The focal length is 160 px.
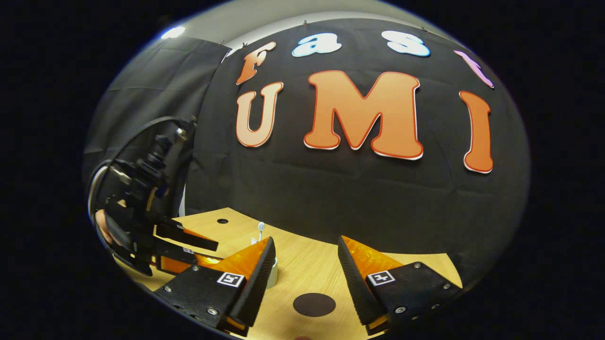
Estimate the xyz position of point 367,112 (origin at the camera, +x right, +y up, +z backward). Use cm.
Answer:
(17.1, 19.2, -35.6)

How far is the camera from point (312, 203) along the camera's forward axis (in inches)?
18.95

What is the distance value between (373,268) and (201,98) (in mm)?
1094

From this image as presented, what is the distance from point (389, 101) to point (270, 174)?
481 millimetres

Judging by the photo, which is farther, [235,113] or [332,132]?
[235,113]

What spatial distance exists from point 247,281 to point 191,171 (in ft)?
3.046

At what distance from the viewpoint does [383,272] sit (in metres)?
0.066

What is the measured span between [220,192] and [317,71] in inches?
30.72

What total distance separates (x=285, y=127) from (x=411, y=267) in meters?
0.519

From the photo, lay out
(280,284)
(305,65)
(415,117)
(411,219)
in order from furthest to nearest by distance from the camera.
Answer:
(305,65)
(411,219)
(415,117)
(280,284)

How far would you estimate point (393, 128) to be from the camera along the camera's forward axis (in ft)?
1.085

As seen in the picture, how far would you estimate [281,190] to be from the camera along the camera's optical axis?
0.535 meters

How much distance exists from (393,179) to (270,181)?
41.5cm

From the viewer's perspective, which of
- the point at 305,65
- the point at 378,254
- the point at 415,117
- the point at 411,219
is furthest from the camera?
the point at 305,65

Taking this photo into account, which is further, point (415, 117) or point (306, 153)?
point (306, 153)

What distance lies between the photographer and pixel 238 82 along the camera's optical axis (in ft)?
2.069

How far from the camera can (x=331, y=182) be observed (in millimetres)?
441

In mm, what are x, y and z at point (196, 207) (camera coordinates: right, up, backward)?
(-670, -229, -739)

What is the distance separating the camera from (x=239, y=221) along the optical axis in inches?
23.25

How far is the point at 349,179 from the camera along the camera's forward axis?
1.357 ft

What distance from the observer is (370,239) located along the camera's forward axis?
1.323 ft

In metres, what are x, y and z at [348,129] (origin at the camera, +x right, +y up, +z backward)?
(0.118, 0.140, -0.390)

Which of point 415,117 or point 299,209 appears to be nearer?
point 415,117
